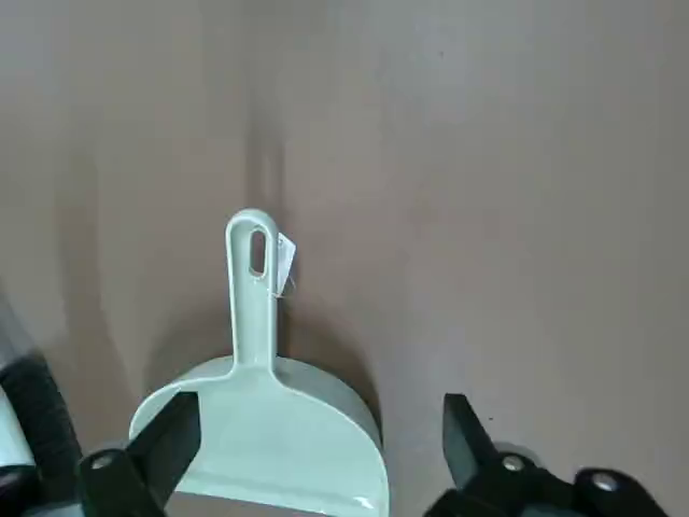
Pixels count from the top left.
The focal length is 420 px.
> Is the dustpan at a distance of less than 50 cm from the tips of the gripper fingers?
yes
